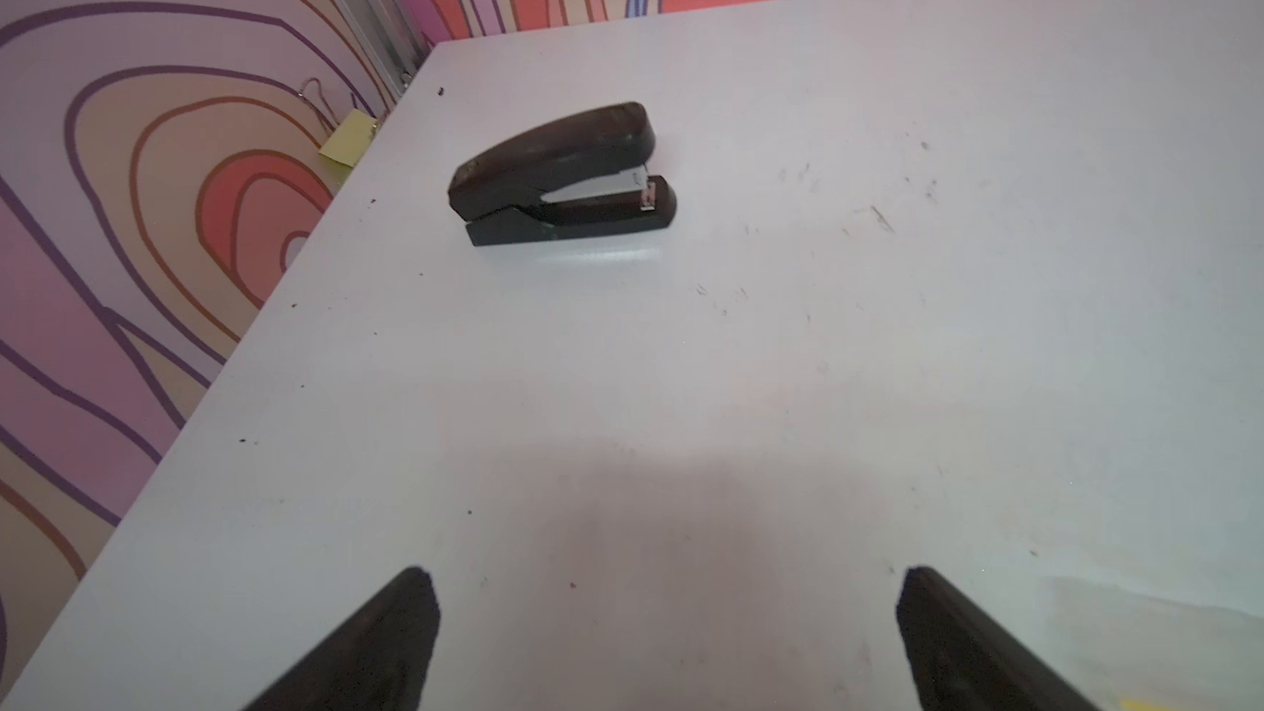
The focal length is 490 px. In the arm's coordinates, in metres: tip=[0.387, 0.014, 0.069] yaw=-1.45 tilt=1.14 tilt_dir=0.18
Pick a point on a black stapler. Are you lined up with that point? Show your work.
Black stapler: pixel (562, 175)
Spot straight below the gripper: (689, 640)
Offset right in the picture: about -0.046 m
Offset up in the picture: about 0.159 m
Picture right, in the arm's axes = (cos(yaw), sin(yaw)) = (cos(-1.45), sin(-1.45)) = (0.121, -0.993)
Picture up, in the arm's axes = (-sin(yaw), cos(yaw)) = (0.993, 0.121)
Move = offset right * picture right + offset up * picture up = -0.046 * (0.121, -0.993) + 0.159 * (0.993, 0.121) = (0.152, 0.065) m
Target = tip + move = (0.387, 0.014) + (0.152, 0.065) = (0.539, 0.079) m
Length of the move = sqrt(0.152^2 + 0.065^2) = 0.165 m
Lined up (within 0.02 m)? 0.165 >= 0.02, so no
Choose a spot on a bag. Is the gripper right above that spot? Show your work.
Bag: pixel (1207, 646)
Spot straight below the gripper: (689, 640)
Offset right in the picture: about 0.131 m
Offset up in the picture: about -0.004 m
Picture right, in the arm's axes = (cos(yaw), sin(yaw)) = (cos(-1.45), sin(-1.45)) = (0.121, -0.993)
Picture up, in the arm's axes = (-sin(yaw), cos(yaw)) = (0.993, 0.121)
Move = offset right * picture right + offset up * picture up = 0.131 * (0.121, -0.993) + (-0.004) * (0.993, 0.121) = (0.012, -0.131) m
Target = tip + move = (0.387, 0.014) + (0.012, -0.131) = (0.399, -0.117) m
Length of the move = sqrt(0.012^2 + (-0.131)^2) = 0.132 m
Lined up (within 0.02 m)? 0.132 >= 0.02, so no
